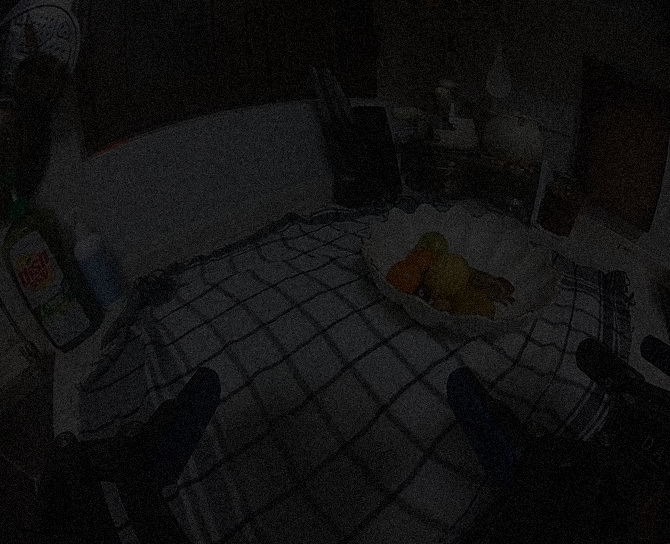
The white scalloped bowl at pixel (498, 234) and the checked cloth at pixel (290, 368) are thirty-nine centimetres apart.
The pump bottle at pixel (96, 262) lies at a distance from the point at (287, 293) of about thirty-two centimetres.
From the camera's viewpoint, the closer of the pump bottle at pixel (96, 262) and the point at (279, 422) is the point at (279, 422).
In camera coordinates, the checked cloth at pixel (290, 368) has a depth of twenty-nine centimetres.
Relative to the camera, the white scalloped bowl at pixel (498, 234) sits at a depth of forty-two centimetres.
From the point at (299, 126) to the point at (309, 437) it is fifty-eight centimetres.
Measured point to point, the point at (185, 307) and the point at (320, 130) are forty-eight centimetres apart.
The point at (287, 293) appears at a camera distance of thirty-nine centimetres.
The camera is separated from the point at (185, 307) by thirty-eight centimetres.
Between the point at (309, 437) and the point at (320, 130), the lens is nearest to the point at (309, 437).
